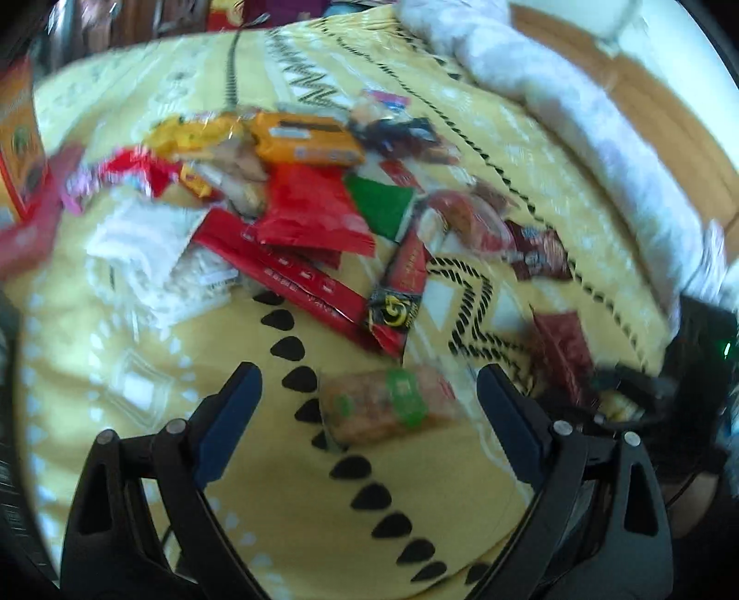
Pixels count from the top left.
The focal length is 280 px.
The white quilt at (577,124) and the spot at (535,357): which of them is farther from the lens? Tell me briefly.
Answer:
the white quilt at (577,124)
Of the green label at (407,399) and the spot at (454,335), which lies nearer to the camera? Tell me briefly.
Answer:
The green label at (407,399) is closest.
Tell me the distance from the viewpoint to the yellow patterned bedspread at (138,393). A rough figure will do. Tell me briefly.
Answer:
The depth is 11 cm.
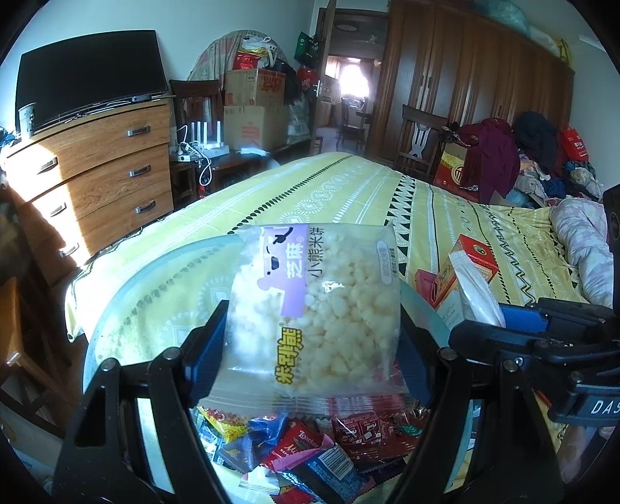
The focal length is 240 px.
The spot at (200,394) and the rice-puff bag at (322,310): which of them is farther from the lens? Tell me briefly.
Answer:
the rice-puff bag at (322,310)
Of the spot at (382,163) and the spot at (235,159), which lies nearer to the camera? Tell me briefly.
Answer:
The spot at (235,159) is closest.
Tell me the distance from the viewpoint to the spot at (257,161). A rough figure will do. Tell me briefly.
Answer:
The depth is 145 cm.
